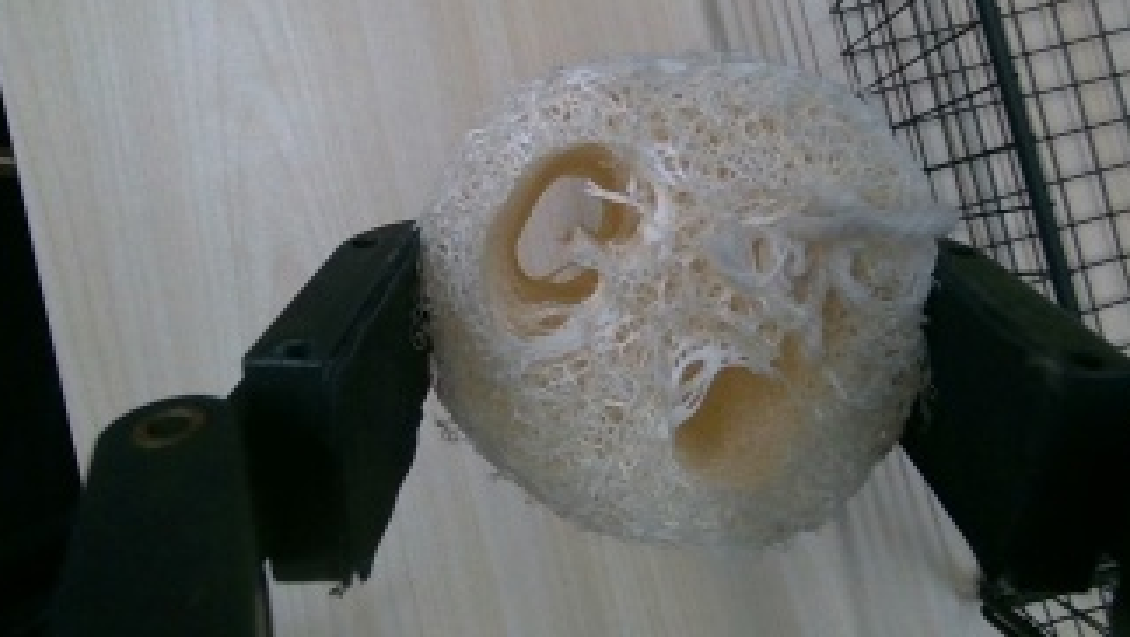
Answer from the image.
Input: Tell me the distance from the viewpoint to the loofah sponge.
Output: The estimated depth of the loofah sponge from the camera is 8.2 cm.
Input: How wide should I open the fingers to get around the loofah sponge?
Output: The loofah sponge has a width of 5.9 cm.
